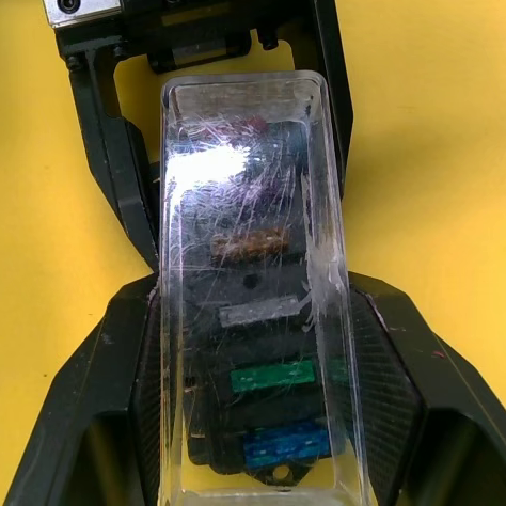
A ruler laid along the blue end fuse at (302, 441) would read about 1.7 cm.
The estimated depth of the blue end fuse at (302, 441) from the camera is 8.4 cm.
